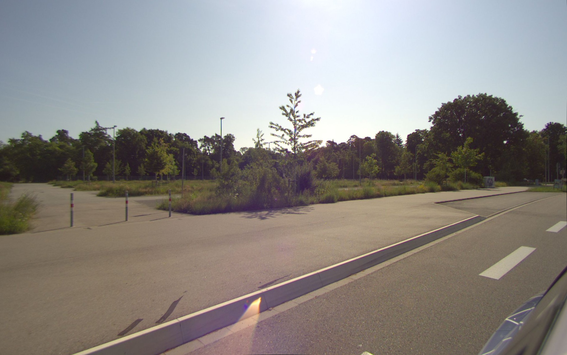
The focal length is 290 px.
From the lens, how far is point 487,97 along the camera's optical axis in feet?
209

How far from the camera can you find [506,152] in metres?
55.2

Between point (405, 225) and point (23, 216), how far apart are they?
34.7 ft

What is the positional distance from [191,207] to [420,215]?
8.69 meters

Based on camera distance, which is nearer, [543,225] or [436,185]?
[543,225]

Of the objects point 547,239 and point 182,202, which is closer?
point 547,239

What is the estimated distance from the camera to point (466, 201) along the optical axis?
17.1m

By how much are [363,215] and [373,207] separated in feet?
10.9

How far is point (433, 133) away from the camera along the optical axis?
72.5 m

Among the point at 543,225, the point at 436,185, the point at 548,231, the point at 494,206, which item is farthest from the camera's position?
the point at 436,185

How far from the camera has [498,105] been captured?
61954mm

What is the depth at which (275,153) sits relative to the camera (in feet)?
53.5

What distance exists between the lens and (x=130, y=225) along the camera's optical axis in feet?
29.0

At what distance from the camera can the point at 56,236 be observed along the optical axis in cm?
700

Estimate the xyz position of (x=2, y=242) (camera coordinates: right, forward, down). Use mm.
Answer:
(-6087, 6444, 1437)

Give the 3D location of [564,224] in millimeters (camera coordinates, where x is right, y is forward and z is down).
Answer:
(8902, 9151, 1515)

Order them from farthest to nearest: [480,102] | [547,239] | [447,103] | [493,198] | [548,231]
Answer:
[447,103], [480,102], [493,198], [548,231], [547,239]

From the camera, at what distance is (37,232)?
7.61m

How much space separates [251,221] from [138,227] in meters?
3.20

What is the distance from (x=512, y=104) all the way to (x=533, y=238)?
76.6m

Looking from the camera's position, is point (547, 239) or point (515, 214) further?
point (515, 214)

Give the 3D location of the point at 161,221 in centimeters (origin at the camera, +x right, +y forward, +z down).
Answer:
(-385, 951, 147)

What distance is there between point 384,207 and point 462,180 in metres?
32.1
